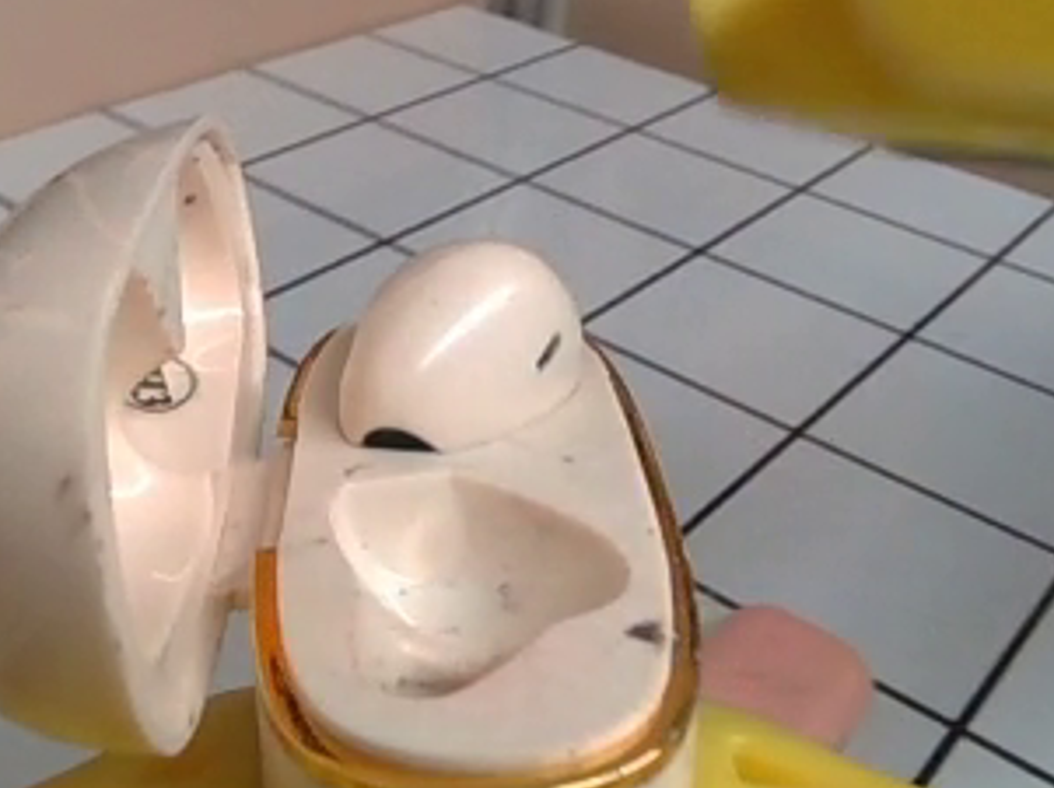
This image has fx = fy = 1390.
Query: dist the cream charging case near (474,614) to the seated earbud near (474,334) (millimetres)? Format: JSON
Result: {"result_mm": 18}
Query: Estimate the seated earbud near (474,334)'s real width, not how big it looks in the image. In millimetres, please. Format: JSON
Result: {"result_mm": 15}
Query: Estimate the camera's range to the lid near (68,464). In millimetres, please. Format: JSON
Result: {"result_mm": 59}
